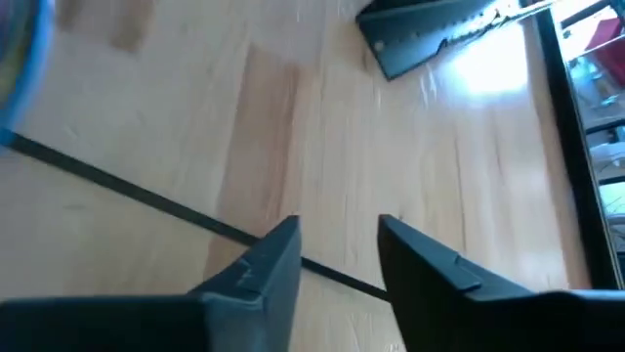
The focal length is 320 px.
Prompt: Based on this photo, what's the distance between the spot at (306, 35) and the thin black strap at (116, 183)? Give it in centimetres.
Response: Roughly 13.0 cm.

Prompt: Could you estimate how far the spot at (422, 276) is from the camera? Give it in centimetres.
Response: Roughly 7.2 cm.

Prompt: Estimate the distance between the camera and the spot at (462, 53). Give it in centimetres.
Response: Roughly 29.6 cm.

Prompt: the spot at (306, 35) or the thin black strap at (116, 183) nearer to camera
Response: The thin black strap at (116, 183).

Prompt: Which one is more distant from the lens: the spot at (476, 123) or the spot at (68, 171)?
Response: The spot at (476, 123).

Prompt: Is the separation between the spot at (254, 274) and the camera under 9 cm?
Response: Yes.

Prompt: distance camera the spot at (400, 153)
Give it in centimetres.
Response: Roughly 20.9 cm.

